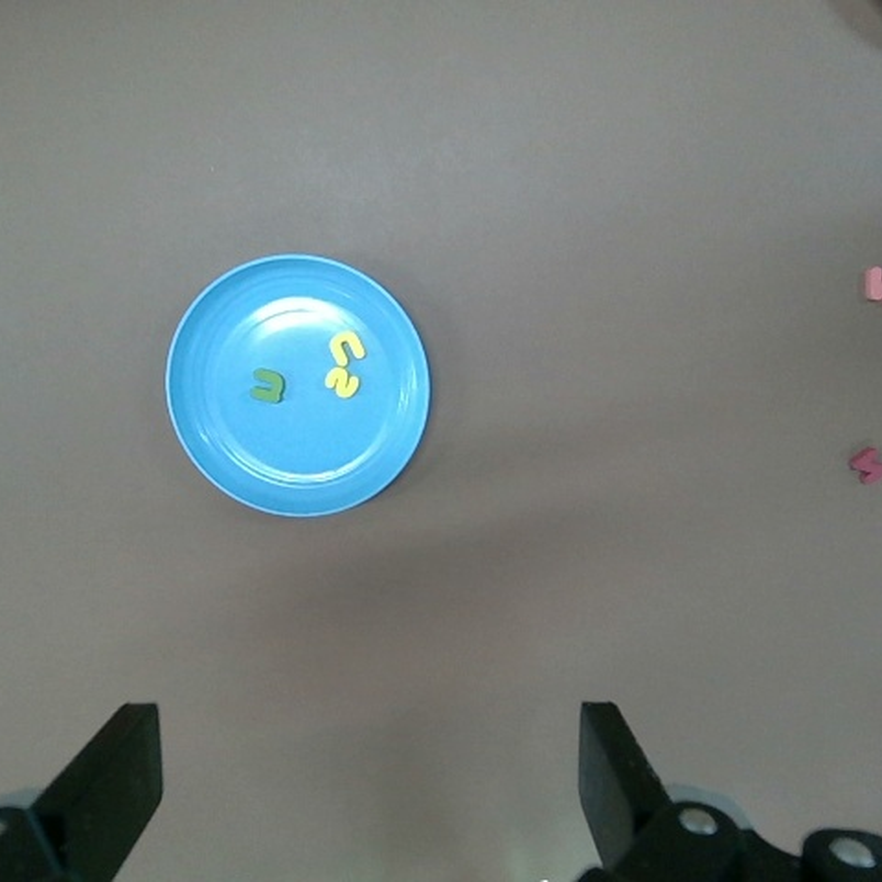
Prompt: What horizontal-and-vertical displacement aligns the gripper with the blue plate at pixel (x=219, y=441)? It may not be in the frame, in which case answer missing.
Response: left: 14.4 centimetres / up: 3.4 centimetres

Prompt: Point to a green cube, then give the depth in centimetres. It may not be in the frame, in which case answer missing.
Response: missing

